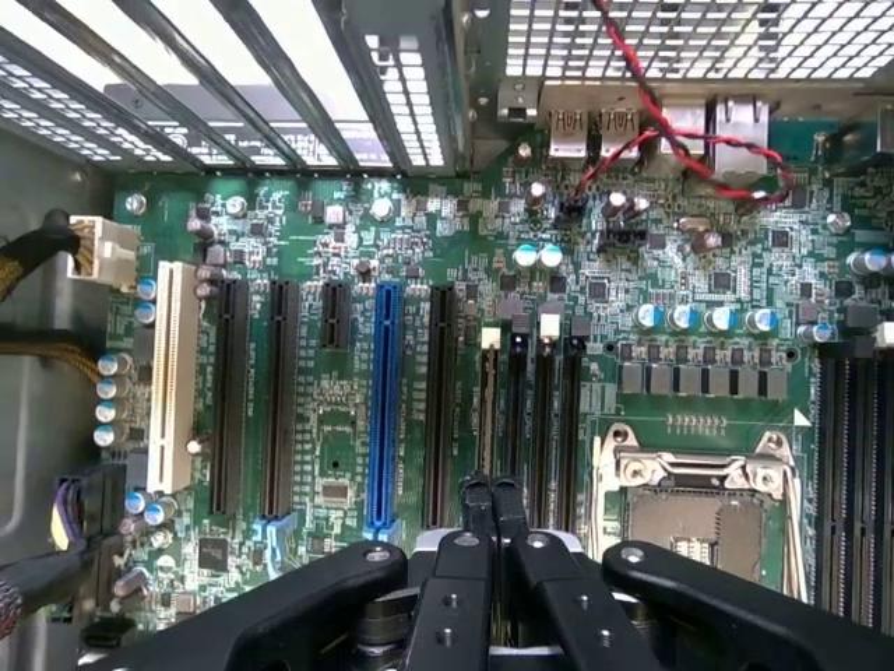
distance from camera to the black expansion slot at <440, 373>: 201mm.
